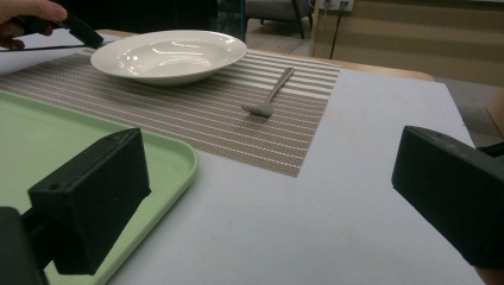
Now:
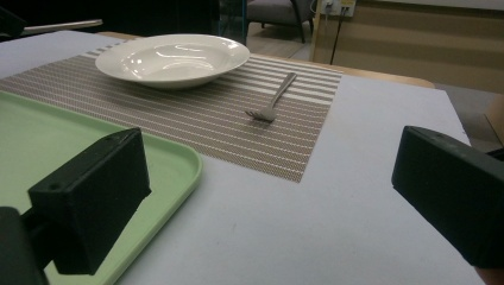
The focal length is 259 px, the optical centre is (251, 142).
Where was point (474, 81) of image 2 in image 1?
[475, 74]
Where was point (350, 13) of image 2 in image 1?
[349, 8]
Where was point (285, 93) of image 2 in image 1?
[283, 88]
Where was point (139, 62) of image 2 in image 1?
[135, 59]
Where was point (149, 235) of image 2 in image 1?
[143, 232]
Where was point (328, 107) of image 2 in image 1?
[326, 101]
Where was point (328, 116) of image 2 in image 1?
[326, 111]
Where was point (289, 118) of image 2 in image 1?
[286, 112]
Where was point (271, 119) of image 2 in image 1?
[268, 114]
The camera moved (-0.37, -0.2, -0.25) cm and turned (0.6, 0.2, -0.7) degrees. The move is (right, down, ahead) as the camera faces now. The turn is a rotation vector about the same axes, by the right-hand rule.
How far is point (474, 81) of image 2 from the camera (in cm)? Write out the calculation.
Match in image 1: (475, 74)
Lens distortion: small
With the camera's turn undone = (475, 74) rotated by (-0.6, -0.2, 0.7) degrees = (474, 80)
Parallax in y = 80 - 81 = -1 px, too small to triangulate
Depth: about 130.4 cm
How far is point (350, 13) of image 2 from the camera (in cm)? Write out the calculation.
Match in image 1: (349, 8)
Lens distortion: small
With the camera's turn undone = (349, 8) rotated by (-0.6, -0.2, 0.7) degrees = (349, 13)
Parallax in x = 349 - 350 = -1 px, too small to triangulate
Depth: about 136.1 cm
